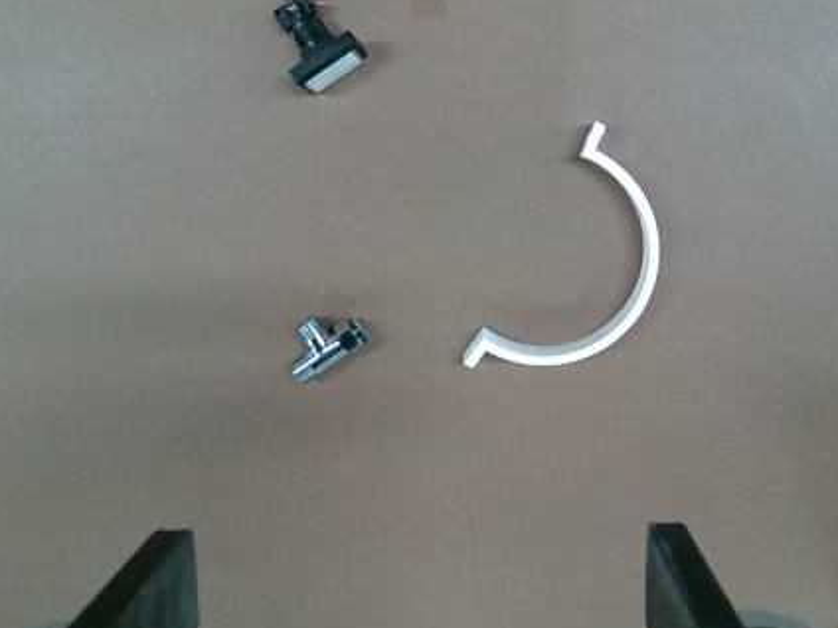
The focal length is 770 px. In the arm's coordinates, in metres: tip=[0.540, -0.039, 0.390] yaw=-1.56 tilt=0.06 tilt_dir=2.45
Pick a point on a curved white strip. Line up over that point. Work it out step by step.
Curved white strip: pixel (487, 344)
Spot straight below the gripper: (480, 268)
Gap right in the picture ≈ 0.004 m
Gap up in the picture ≈ -0.052 m
Picture right, in the arm's axes = (cos(yaw), sin(yaw)) = (cos(-1.56), sin(-1.56)) = (0.011, -1.000)
Picture up, in the arm's axes = (-sin(yaw), cos(yaw)) = (1.000, 0.011)
Move = gap right × picture right + gap up × picture up = 0.004 × (0.011, -1.000) + (-0.052) × (1.000, 0.011) = (-0.052, -0.005) m
New position = tip + move = (0.540, -0.039) + (-0.052, -0.005) = (0.488, -0.044) m
Length of the move = √((-0.052)² + (-0.005)²) = 0.052 m
Lined up to begin with (within 0.02 m)? 0.052 ≥ 0.02, so no
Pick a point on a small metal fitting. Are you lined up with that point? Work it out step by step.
Small metal fitting: pixel (344, 336)
Spot straight below the gripper: (480, 268)
Gap right in the picture ≈ -0.098 m
Gap up in the picture ≈ -0.046 m
Picture right, in the arm's axes = (cos(yaw), sin(yaw)) = (cos(-1.56), sin(-1.56)) = (0.011, -1.000)
Picture up, in the arm's axes = (-sin(yaw), cos(yaw)) = (1.000, 0.011)
Move = gap right × picture right + gap up × picture up = -0.098 × (0.011, -1.000) + (-0.046) × (1.000, 0.011) = (-0.047, 0.097) m
New position = tip + move = (0.540, -0.039) + (-0.047, 0.097) = (0.493, 0.058) m
Length of the move = √((-0.047)² + 0.097²) = 0.108 m
Lined up (within 0.02 m)? 0.108 ≥ 0.02, so no
